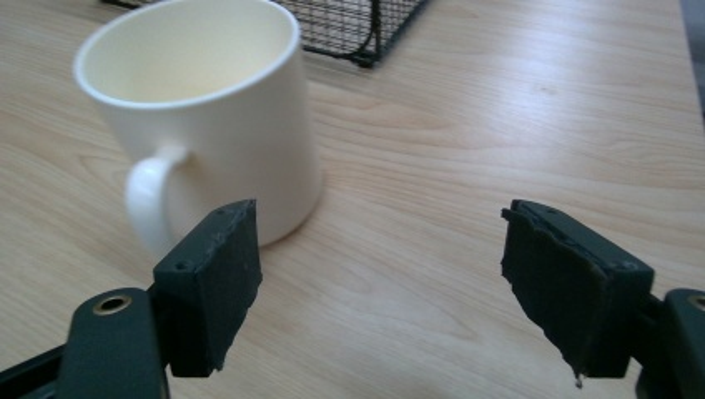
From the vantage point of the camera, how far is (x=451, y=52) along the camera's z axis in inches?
11.61

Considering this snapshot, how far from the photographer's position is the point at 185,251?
2.77 inches

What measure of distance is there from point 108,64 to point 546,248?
0.535 feet

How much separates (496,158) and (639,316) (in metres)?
0.164

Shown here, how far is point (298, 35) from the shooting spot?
13.4 cm

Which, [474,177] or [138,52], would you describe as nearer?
[138,52]

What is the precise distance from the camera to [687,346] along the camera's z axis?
53 millimetres

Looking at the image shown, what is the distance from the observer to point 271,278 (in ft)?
0.567

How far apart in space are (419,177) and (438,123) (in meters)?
0.050

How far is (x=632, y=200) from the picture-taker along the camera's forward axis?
7.68 inches

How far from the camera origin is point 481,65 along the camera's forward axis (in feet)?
0.922

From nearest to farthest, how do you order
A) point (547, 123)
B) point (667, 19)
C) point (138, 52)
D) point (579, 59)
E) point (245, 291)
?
point (245, 291) → point (138, 52) → point (547, 123) → point (579, 59) → point (667, 19)

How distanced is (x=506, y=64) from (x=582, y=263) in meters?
0.256

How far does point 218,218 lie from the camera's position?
84 mm

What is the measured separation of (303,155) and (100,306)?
4.28 inches

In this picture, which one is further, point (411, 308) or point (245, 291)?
point (411, 308)

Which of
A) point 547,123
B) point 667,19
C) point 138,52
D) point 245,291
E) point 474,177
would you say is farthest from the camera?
point 667,19

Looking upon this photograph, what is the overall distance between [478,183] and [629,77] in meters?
0.168

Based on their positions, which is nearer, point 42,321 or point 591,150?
point 42,321

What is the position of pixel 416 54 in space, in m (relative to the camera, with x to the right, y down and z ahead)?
(0.053, -0.118, 0.294)

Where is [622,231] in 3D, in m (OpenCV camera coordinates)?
(0.138, 0.017, 0.183)

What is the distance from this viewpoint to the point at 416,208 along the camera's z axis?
0.643 ft

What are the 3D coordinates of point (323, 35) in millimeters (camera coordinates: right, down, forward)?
(-24, -141, 310)
